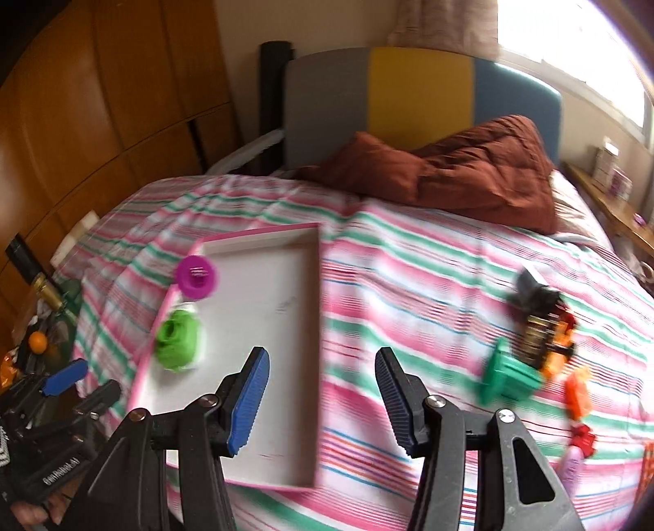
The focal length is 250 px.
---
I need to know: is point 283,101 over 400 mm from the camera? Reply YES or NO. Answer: YES.
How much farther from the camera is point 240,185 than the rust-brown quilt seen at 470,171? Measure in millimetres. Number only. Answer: 181
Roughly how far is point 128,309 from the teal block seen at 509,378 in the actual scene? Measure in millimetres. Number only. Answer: 488
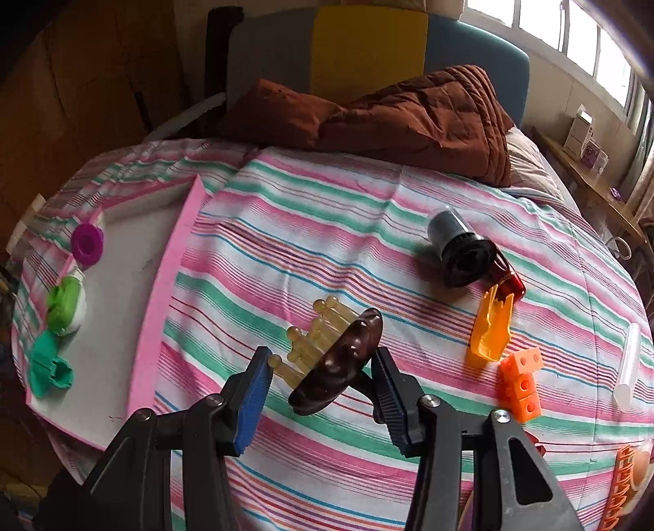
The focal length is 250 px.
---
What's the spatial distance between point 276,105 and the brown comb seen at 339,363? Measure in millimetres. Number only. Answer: 356
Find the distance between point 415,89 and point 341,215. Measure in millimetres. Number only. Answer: 388
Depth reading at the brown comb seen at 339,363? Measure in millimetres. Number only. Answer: 95
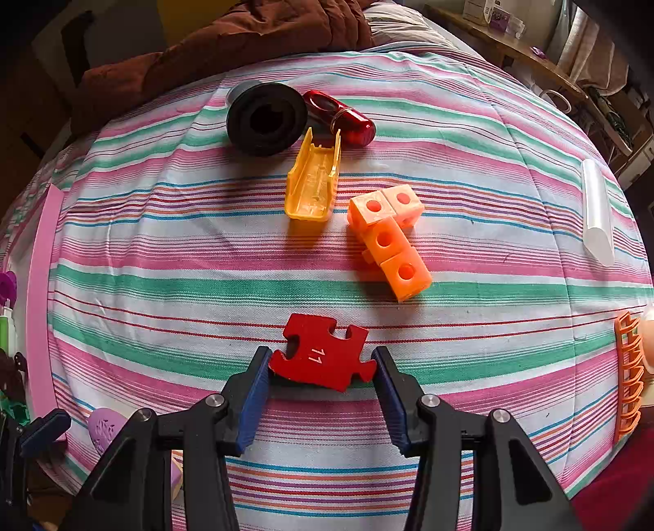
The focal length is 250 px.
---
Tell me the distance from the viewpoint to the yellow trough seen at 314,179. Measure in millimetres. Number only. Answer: 144
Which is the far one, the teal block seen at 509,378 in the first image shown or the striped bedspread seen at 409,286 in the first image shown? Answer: striped bedspread
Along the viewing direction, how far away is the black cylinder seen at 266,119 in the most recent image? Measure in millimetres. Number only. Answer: 145
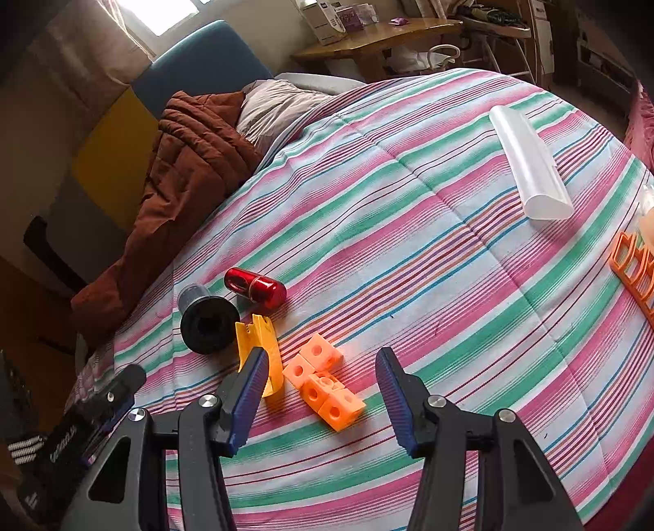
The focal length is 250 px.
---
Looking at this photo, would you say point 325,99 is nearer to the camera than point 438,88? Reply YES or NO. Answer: NO.
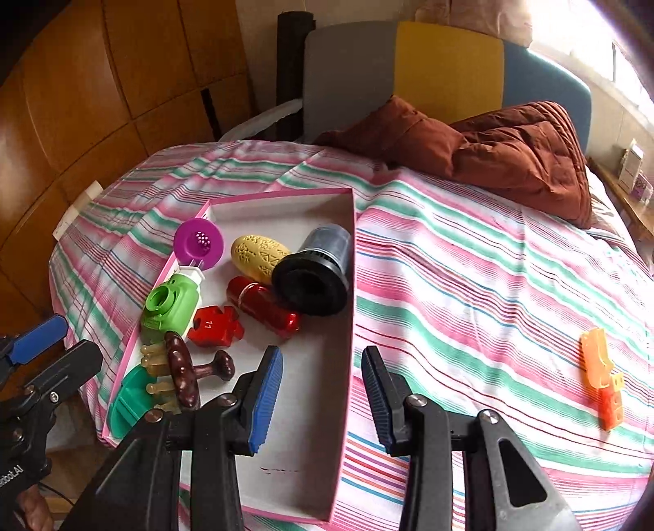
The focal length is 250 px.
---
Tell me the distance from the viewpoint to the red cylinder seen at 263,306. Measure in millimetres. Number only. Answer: 188
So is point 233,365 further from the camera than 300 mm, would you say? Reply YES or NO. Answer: NO.
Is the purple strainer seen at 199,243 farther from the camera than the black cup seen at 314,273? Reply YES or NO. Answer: YES.
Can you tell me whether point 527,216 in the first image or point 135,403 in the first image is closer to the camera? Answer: point 135,403 in the first image
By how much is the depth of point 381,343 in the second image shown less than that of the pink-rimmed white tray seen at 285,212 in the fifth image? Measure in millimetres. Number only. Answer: 106
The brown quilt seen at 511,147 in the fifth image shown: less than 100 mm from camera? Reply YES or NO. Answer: NO.
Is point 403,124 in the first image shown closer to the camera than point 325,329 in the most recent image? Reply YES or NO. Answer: NO.
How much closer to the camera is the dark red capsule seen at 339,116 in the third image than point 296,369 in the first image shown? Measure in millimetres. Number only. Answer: 71
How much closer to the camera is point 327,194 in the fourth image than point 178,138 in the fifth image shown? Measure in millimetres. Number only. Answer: 595
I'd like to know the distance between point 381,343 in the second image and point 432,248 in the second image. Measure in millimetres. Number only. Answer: 118
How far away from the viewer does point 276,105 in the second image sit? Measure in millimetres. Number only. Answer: 289
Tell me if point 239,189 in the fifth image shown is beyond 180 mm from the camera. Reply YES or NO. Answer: YES.
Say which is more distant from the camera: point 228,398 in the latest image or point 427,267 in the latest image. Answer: point 427,267 in the latest image
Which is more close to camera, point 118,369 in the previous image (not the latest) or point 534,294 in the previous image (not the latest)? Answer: point 534,294 in the previous image (not the latest)
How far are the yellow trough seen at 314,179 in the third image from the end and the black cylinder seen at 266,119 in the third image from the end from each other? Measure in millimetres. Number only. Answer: 62
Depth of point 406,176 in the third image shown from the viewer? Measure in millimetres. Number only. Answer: 158
